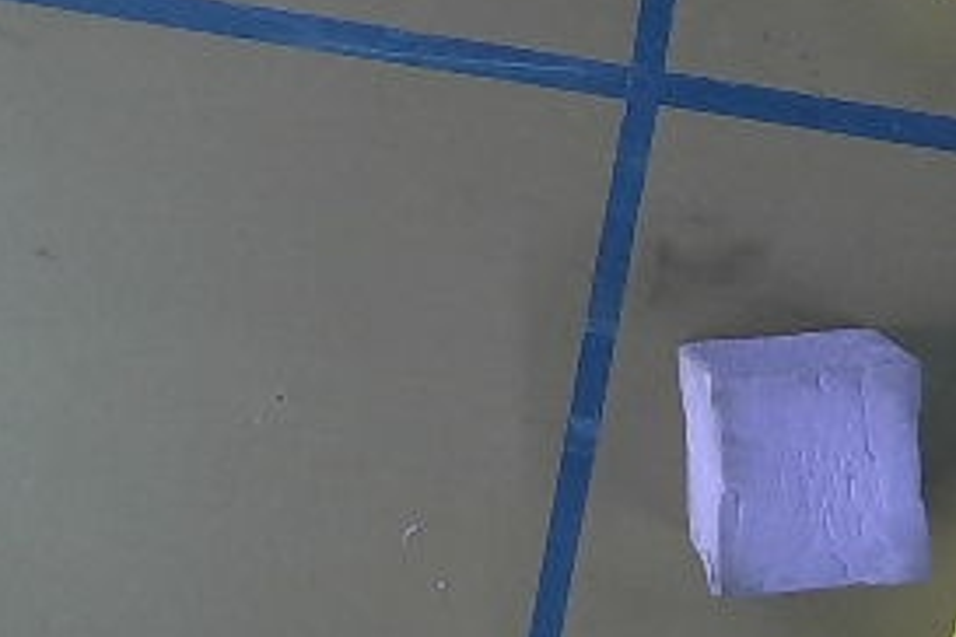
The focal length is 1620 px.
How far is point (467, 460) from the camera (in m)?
0.496
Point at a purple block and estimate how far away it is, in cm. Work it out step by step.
Location: (800, 421)
Edges: (687, 470), (914, 454)
Span in pixels = sqrt((914 - 687)**2 + (470 - 454)**2) = 228 px
Actual span ~ 6.3 cm
Distance from the camera = focal length * actual span / span in pixels = 1620 * 6.3 / 228 = 44.8 cm
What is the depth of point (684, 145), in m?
0.479
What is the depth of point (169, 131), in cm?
47.7
